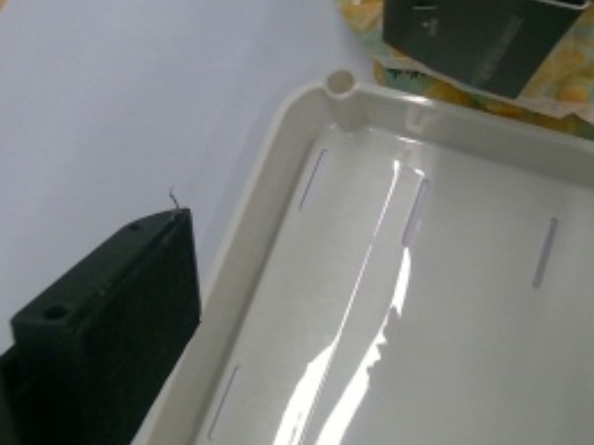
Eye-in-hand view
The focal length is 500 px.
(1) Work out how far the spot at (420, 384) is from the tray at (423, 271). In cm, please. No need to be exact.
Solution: 5 cm
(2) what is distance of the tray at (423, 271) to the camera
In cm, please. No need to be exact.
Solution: 23 cm
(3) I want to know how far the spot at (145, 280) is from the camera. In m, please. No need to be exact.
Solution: 0.08 m
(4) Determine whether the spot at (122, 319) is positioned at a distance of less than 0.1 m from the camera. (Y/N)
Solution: Y
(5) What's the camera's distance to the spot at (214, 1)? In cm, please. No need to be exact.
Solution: 30 cm
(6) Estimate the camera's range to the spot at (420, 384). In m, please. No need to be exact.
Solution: 0.22 m
